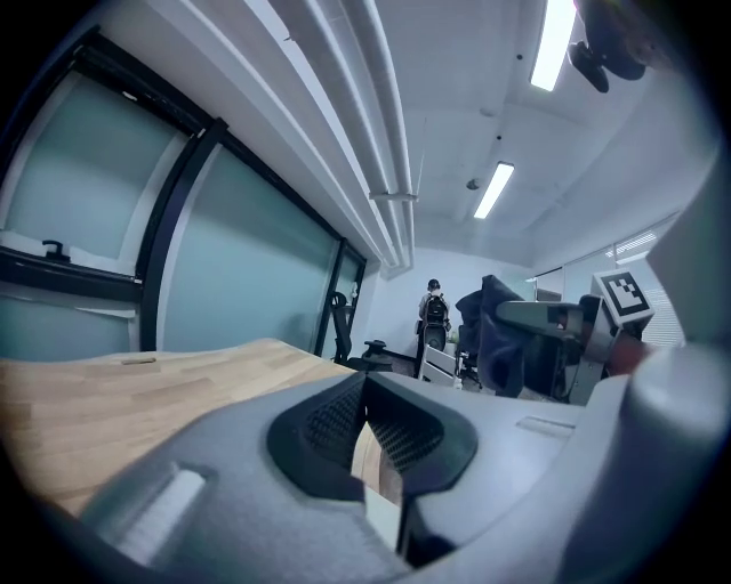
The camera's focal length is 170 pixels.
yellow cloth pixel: no yellow cloth visible
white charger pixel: not visible
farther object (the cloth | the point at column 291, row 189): the point at column 291, row 189
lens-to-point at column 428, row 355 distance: 123.6 cm
